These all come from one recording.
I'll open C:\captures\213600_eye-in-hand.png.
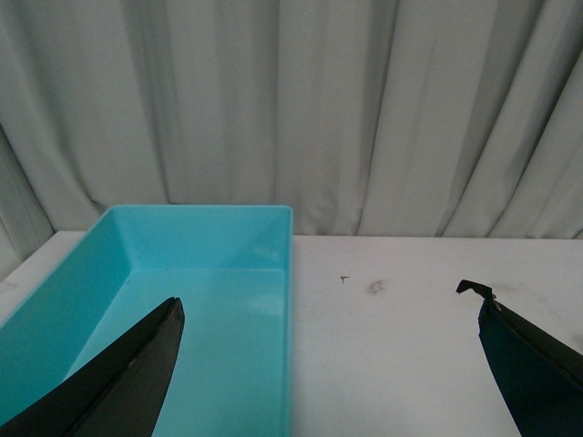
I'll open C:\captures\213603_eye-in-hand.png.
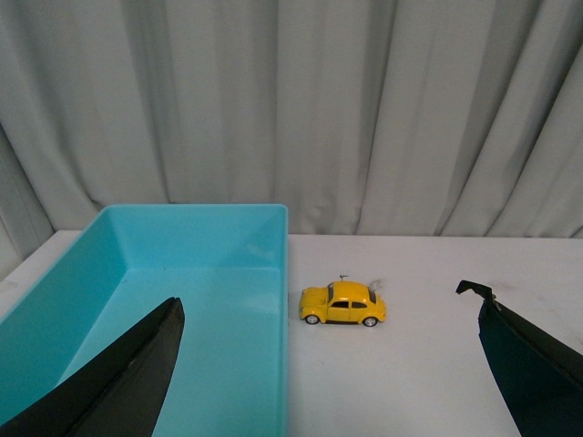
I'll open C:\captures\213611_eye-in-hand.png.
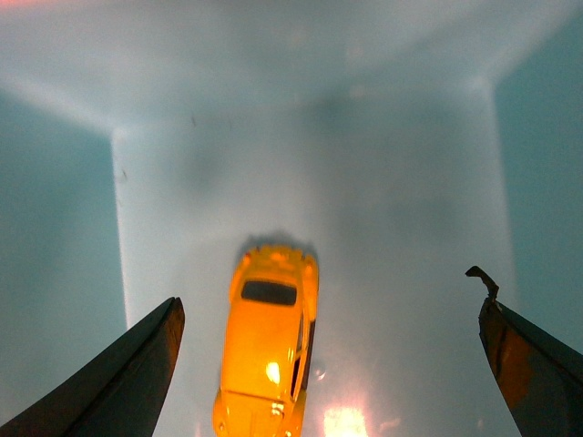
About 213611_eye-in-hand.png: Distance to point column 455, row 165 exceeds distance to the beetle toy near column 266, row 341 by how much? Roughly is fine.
30 millimeters
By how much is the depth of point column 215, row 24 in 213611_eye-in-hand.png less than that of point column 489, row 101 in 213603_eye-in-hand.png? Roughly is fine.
350 millimeters
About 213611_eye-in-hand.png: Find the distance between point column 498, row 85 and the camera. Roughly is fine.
188 millimeters
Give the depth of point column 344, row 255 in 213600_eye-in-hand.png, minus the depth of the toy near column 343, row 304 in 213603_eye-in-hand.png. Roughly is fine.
140 millimeters
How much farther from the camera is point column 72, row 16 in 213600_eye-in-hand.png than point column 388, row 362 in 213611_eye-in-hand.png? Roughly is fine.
216 millimeters
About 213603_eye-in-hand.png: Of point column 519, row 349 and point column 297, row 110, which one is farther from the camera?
Point column 297, row 110
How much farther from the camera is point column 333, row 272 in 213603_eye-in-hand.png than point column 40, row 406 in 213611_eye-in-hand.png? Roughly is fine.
466 millimeters
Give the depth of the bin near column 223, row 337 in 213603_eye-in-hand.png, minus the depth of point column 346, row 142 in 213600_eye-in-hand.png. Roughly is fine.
-80 millimeters
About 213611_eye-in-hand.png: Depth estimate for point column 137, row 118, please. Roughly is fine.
210 millimeters
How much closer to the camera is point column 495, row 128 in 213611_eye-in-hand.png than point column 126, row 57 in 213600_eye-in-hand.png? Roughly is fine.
235 millimeters
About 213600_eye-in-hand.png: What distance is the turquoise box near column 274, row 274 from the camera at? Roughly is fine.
519 millimeters
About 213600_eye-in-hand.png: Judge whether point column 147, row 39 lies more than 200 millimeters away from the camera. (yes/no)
Yes
